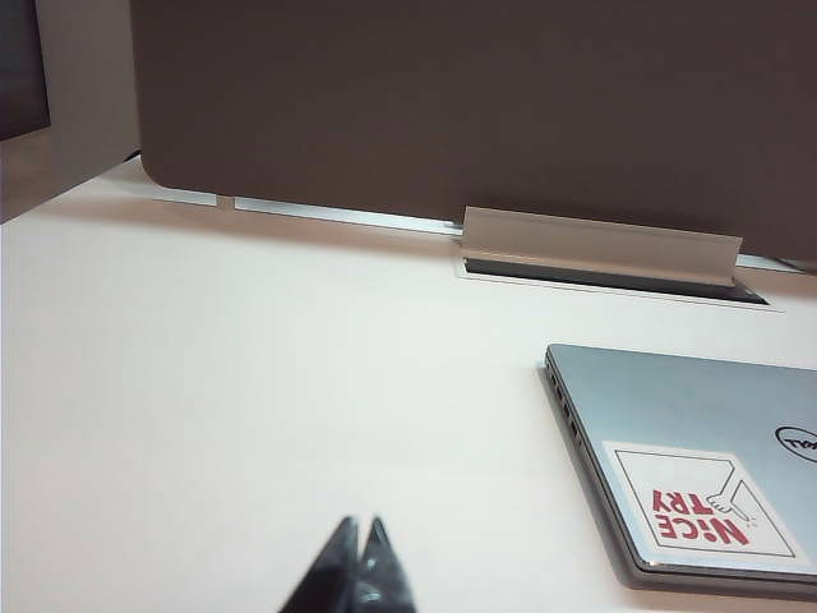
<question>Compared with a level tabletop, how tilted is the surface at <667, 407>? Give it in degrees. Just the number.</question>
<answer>1</answer>
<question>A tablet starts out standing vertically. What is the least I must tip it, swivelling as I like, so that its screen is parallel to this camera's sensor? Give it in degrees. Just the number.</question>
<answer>25</answer>
